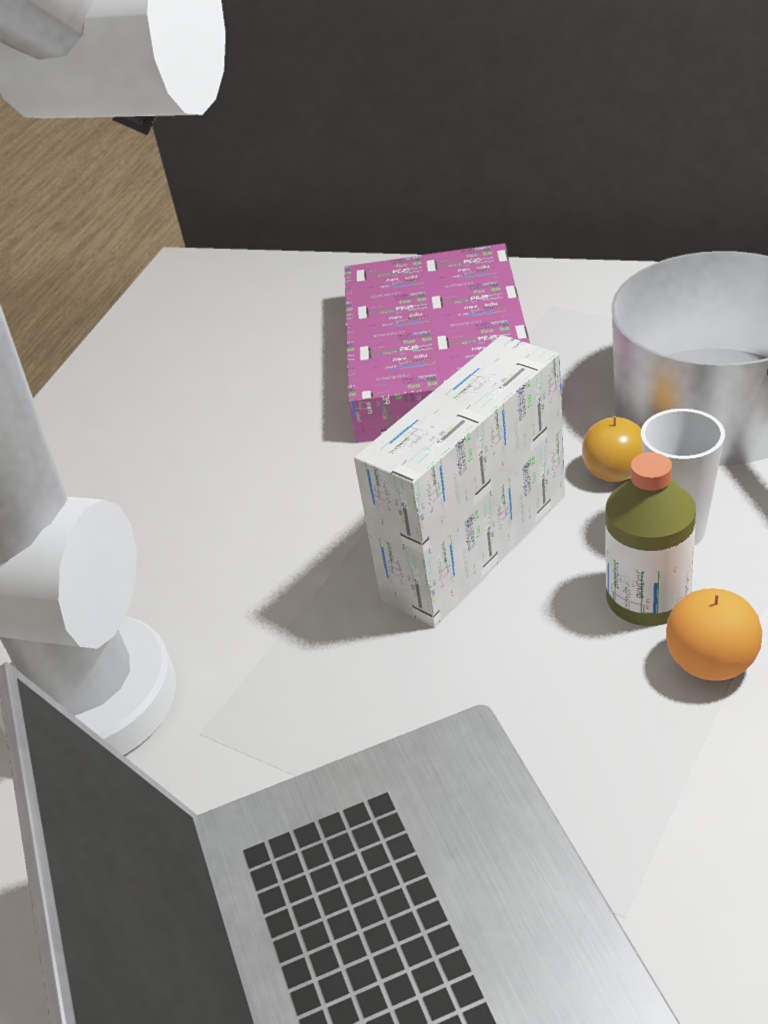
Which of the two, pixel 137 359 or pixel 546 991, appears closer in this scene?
pixel 546 991

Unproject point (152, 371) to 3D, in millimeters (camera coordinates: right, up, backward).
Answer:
(-269, 163, -1332)

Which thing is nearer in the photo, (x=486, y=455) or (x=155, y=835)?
(x=155, y=835)

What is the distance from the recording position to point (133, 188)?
3685mm

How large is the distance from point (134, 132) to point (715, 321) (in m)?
3.31

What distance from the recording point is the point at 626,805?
0.81 metres

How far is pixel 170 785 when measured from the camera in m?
0.88

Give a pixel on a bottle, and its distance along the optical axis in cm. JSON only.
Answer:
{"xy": [649, 543], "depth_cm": 87.6}

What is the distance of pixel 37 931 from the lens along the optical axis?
555 mm

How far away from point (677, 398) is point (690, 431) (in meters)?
0.07

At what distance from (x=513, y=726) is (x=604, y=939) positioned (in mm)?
189

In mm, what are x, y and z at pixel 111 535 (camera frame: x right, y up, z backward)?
(-202, -17, -847)

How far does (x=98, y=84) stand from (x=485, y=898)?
580 millimetres

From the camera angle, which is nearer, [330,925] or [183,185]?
[330,925]

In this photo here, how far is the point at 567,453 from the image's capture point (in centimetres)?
111.7

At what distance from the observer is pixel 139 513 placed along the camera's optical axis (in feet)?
3.73

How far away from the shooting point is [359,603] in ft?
3.28

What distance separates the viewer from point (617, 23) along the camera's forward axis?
4.169 ft
